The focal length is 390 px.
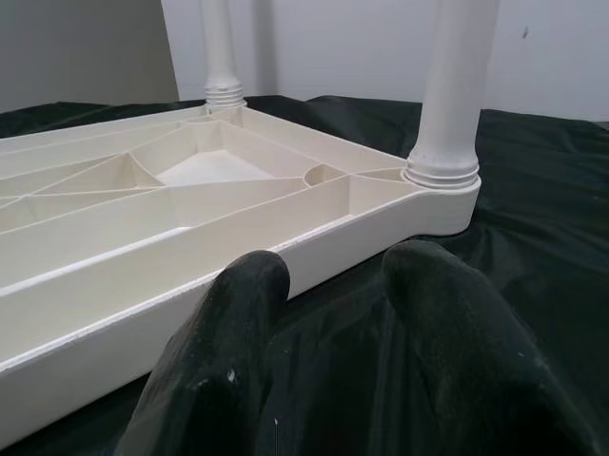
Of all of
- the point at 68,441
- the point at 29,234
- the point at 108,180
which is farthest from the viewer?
the point at 108,180

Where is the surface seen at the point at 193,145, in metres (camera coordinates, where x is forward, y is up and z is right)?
(0.386, 0.078, -0.112)

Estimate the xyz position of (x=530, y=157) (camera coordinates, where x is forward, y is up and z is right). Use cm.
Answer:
(35.5, 6.1, 20.7)

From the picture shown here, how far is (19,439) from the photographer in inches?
5.14

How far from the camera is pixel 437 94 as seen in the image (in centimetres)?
22.0

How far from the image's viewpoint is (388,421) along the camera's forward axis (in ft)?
0.419

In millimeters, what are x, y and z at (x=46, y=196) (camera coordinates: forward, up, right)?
(258, 18, -174)

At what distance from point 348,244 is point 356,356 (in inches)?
2.50

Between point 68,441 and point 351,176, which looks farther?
point 351,176

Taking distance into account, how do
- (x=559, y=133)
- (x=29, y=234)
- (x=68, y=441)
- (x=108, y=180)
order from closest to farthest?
1. (x=68, y=441)
2. (x=29, y=234)
3. (x=108, y=180)
4. (x=559, y=133)

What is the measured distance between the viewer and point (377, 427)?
0.414ft

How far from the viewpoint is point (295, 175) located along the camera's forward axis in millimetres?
310

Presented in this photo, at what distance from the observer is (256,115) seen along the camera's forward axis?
389 mm

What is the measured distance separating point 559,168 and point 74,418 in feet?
1.233

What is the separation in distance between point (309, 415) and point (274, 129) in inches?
11.09

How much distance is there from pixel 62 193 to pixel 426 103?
0.252 metres

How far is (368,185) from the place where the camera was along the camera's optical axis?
0.249 metres

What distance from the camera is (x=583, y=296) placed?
18.0 cm

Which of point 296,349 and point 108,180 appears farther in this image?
point 108,180

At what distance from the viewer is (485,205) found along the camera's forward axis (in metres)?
0.261

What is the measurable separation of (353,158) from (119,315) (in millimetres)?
193

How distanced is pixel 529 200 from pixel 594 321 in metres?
0.121
